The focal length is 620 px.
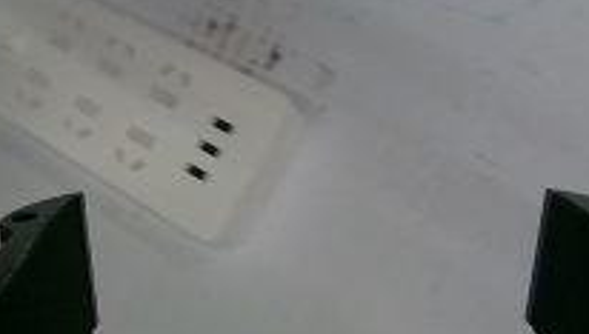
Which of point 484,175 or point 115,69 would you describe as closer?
point 484,175

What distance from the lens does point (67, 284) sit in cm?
9.0

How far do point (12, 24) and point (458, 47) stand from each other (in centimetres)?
26.5

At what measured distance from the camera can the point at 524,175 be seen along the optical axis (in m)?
0.309

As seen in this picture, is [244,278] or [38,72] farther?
[38,72]

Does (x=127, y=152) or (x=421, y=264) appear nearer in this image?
(x=421, y=264)

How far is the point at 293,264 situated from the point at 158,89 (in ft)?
0.397

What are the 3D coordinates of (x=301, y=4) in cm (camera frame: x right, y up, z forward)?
(0.3, 9.1, 36.4)

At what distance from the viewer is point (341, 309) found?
317 millimetres

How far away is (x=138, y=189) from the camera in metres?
0.334

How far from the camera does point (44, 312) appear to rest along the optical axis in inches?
3.23

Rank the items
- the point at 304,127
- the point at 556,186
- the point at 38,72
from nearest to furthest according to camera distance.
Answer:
the point at 556,186
the point at 304,127
the point at 38,72

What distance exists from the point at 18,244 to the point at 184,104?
262mm

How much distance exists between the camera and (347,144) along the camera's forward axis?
13.27 inches

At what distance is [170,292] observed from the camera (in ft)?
1.133

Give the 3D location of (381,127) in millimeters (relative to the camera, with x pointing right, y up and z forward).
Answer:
(45, 20, 334)

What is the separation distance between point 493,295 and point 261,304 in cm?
11.7

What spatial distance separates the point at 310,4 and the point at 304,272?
0.151 m

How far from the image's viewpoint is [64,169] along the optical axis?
38.4 centimetres

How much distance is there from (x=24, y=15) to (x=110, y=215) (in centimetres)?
13.5

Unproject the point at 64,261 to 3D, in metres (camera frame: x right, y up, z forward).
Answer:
(-0.035, -0.014, 0.090)

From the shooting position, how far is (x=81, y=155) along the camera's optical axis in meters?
0.349

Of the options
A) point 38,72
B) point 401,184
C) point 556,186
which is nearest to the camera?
point 556,186
